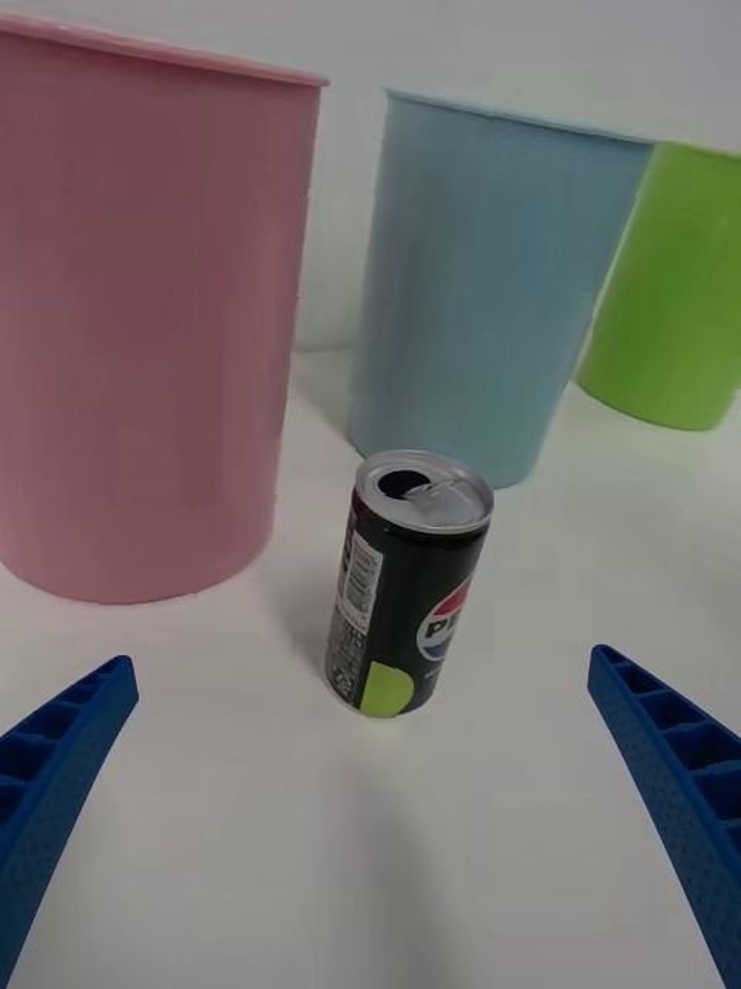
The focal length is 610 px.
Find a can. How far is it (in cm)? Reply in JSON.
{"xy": [405, 583], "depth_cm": 21.5}
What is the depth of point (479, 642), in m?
0.303
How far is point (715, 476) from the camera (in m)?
0.495
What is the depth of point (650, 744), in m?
0.115
